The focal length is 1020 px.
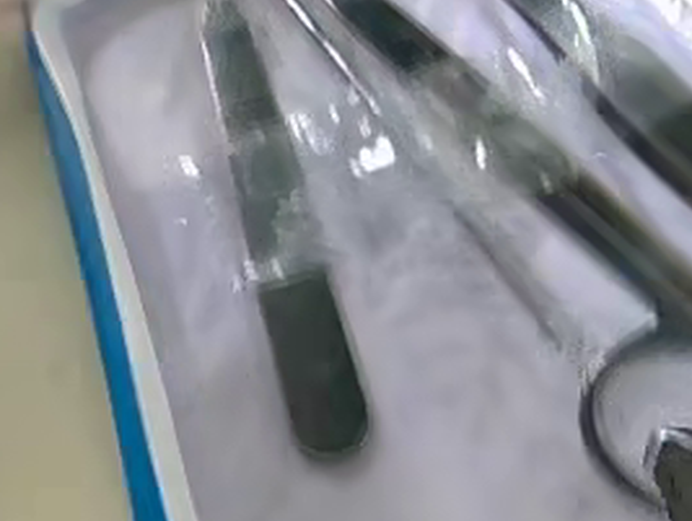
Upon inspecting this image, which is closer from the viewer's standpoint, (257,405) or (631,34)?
(257,405)

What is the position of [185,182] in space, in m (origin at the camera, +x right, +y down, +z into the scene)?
(-0.027, -0.013, 0.171)

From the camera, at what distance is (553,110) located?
6.46 inches

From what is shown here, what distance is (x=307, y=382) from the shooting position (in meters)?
0.139

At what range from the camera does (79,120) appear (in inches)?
7.31

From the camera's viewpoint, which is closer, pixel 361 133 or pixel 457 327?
pixel 457 327

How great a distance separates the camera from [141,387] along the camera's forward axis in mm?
145

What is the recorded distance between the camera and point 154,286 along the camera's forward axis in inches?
6.26

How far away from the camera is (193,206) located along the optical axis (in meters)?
0.168

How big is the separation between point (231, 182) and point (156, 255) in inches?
0.70

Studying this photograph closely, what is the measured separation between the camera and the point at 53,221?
17.3 cm

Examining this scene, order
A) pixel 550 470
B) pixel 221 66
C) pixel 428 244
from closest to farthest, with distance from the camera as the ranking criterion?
pixel 550 470, pixel 428 244, pixel 221 66

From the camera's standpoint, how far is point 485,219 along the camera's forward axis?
6.07 inches

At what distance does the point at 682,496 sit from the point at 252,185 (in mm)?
86

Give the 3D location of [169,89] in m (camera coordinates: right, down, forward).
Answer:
(-0.032, -0.031, 0.188)

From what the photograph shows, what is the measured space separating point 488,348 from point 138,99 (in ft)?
0.279

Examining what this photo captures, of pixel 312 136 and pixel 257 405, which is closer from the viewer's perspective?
pixel 257 405

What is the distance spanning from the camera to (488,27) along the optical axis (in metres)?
0.180

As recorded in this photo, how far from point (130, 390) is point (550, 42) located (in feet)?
0.285

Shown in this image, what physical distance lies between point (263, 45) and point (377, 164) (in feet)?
0.131

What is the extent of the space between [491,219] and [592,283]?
0.061 feet

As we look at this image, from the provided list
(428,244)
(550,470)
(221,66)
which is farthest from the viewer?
(221,66)

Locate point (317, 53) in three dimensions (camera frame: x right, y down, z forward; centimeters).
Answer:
(-0.6, -3.6, 18.6)
